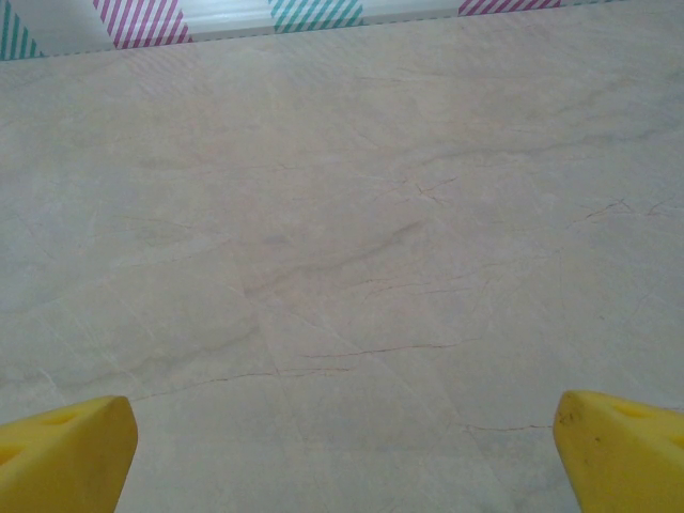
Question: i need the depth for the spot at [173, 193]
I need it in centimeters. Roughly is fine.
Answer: ~26 centimeters

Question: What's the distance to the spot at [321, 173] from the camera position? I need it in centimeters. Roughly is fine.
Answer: ~25 centimeters

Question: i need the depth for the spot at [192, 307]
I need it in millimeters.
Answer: ~203 millimeters

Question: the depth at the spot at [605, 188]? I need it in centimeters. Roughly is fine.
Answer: ~22 centimeters

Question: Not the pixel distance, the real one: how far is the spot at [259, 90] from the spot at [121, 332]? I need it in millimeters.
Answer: ~215 millimeters

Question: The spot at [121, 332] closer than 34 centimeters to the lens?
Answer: yes

